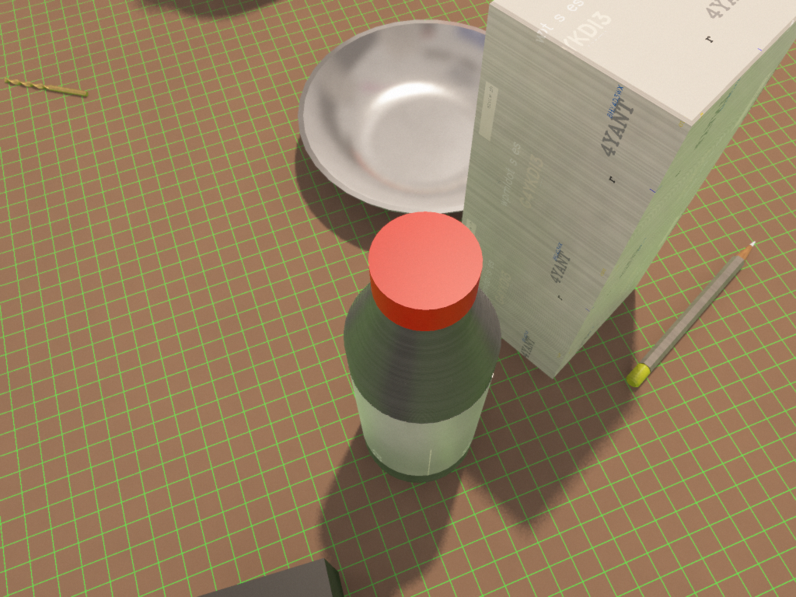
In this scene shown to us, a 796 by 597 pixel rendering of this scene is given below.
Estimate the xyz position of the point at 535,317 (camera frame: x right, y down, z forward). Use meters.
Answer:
(0.061, 0.008, 0.288)

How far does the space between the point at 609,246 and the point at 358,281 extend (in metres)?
0.158

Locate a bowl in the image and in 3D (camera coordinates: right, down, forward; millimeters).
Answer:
(396, 114), at (-1, -110, 394)

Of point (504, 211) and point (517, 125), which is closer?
point (517, 125)

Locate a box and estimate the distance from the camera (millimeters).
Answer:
(601, 147), 189 millimeters

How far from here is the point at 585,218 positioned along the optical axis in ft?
0.709

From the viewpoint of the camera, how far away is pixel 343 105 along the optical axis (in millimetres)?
388

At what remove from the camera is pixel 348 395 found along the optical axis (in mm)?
317

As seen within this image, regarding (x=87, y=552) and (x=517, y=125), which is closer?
(x=517, y=125)

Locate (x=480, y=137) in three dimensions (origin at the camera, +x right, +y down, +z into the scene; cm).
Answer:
(2.9, -5.6, 22.9)

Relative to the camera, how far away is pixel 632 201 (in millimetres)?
195

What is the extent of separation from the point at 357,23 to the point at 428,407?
12.67 inches

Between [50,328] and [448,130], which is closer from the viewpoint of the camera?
[50,328]

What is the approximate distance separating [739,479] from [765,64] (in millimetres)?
191

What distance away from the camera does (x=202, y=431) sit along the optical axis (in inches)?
12.21

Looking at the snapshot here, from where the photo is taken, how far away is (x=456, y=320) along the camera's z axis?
177 millimetres

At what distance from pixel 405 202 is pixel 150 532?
0.667 feet

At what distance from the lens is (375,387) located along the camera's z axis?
20.3 cm

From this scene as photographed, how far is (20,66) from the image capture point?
1.388 ft
